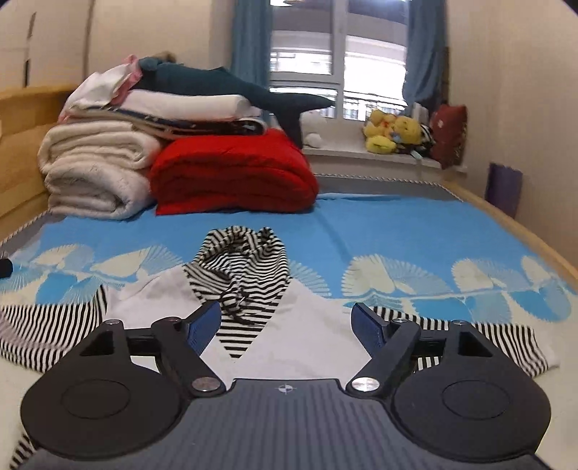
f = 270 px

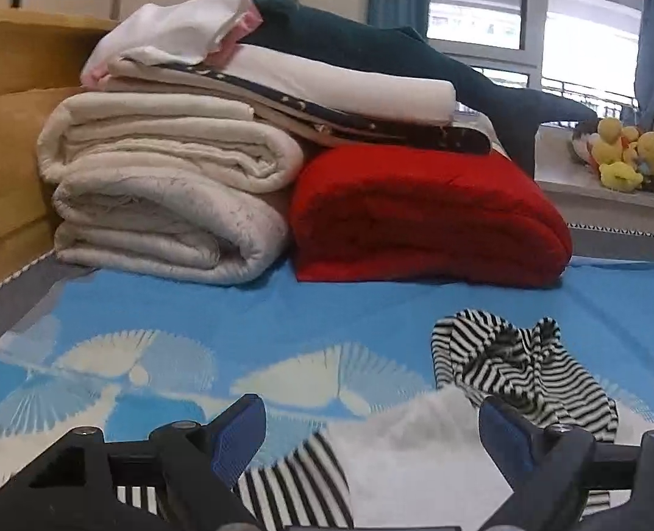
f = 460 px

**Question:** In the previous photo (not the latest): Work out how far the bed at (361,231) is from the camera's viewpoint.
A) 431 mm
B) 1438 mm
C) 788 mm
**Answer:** C)

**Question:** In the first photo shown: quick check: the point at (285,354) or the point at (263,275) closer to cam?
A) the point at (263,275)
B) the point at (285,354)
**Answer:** B)

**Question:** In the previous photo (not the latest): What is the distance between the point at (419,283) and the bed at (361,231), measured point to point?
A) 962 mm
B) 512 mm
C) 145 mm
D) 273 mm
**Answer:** D)

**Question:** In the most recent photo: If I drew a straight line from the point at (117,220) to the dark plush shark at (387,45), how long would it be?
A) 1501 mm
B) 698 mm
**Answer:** B)

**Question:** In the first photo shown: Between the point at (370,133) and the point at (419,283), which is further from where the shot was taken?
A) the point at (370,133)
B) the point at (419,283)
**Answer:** A)

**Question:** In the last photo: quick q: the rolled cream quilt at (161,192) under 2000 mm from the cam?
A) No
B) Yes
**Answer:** B)

